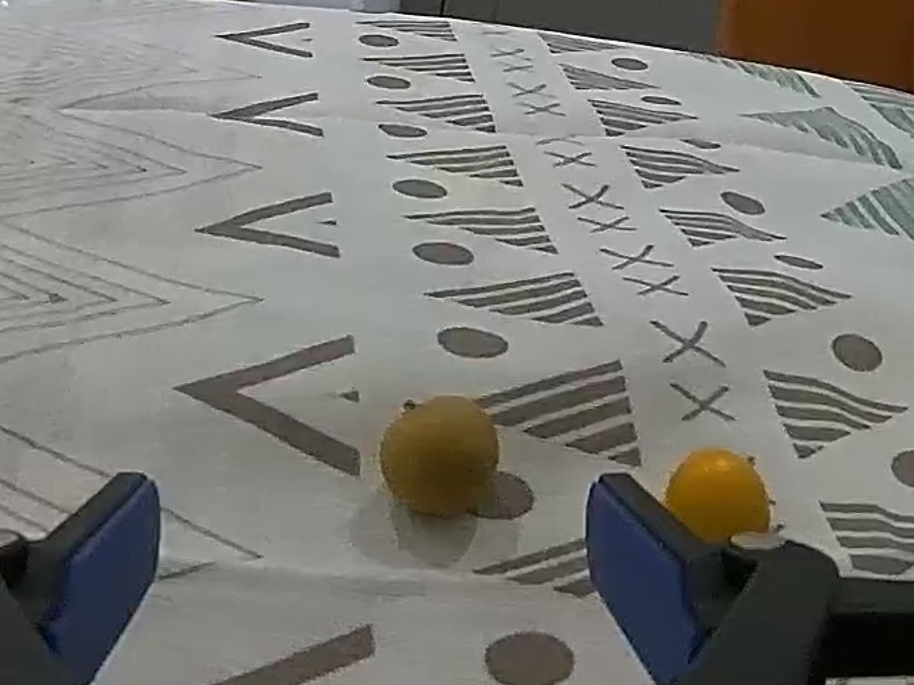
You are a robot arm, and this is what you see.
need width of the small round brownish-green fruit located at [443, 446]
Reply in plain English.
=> The small round brownish-green fruit located at [443, 446] measures 2.6 centimeters across.
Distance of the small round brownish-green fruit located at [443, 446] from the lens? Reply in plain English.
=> Seen from the camera, the small round brownish-green fruit located at [443, 446] lies at a depth of 21.4 centimeters.
